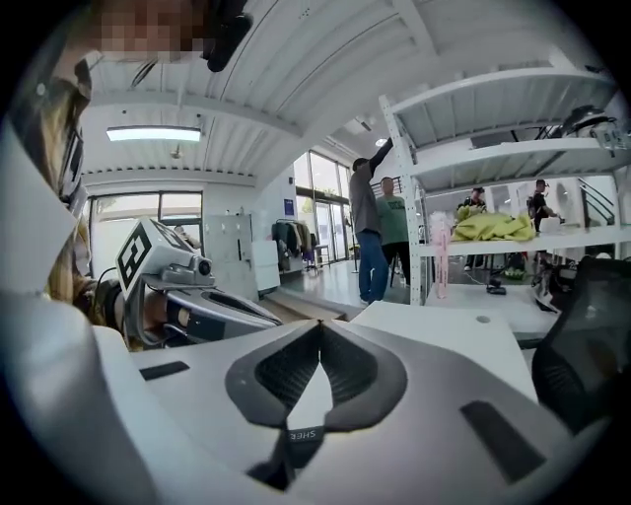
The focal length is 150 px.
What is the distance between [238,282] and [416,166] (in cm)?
340.2

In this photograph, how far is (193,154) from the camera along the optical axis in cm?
212.7

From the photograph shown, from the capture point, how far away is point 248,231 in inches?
122.61

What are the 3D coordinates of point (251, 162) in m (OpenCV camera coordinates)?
(-1.497, -1.884, 2.928)

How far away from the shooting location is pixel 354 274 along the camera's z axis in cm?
350.1

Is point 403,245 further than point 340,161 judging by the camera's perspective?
No

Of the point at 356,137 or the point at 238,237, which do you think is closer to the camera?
the point at 238,237

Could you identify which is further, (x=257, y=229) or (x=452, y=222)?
(x=257, y=229)

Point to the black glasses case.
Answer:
(301, 435)

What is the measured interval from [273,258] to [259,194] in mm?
1879

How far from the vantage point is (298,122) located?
6.262 ft

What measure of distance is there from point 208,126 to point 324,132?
5.882 feet

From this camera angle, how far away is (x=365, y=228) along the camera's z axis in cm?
140.6

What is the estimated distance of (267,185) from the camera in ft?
12.10

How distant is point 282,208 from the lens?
14.067 feet

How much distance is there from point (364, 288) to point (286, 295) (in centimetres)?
183.8

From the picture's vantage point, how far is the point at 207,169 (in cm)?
278.1

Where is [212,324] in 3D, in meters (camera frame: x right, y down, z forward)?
(-0.078, 0.058, 0.089)
